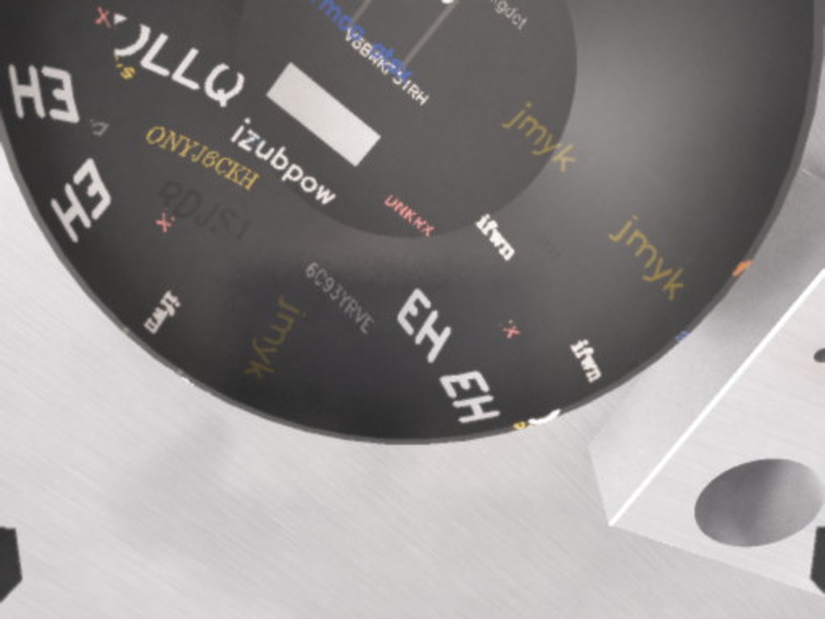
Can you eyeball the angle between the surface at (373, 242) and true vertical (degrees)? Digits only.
53
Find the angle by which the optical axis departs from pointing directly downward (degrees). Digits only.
32
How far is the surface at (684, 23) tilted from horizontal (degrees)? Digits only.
46
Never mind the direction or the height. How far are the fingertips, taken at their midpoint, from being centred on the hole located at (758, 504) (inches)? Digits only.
4.5
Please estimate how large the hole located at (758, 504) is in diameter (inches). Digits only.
1.3
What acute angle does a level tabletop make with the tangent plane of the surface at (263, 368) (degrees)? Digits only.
66
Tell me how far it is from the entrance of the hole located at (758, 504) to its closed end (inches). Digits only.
1.0
